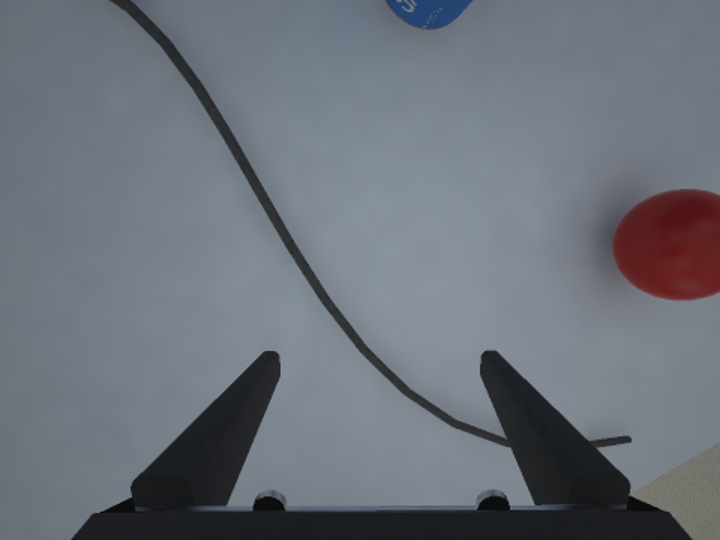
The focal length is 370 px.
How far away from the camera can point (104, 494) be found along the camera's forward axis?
0.194m

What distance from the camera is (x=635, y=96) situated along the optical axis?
0.767 feet

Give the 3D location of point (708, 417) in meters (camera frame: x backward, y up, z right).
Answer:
(-0.286, -0.120, 0.283)

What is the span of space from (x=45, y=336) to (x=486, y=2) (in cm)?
28.1

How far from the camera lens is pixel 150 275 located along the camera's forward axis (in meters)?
0.186

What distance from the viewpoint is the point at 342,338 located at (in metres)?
0.211

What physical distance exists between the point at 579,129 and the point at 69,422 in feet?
1.057

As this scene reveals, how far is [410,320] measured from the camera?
219 millimetres

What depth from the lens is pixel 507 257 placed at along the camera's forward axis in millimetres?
228

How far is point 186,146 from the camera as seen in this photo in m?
0.183

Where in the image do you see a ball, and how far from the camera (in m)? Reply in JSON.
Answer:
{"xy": [684, 245], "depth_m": 0.188}

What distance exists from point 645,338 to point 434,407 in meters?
0.171

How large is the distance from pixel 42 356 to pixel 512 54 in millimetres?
287

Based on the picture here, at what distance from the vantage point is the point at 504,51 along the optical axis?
21.1 cm

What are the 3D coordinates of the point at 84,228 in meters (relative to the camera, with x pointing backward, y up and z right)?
(-0.178, 0.019, -0.124)
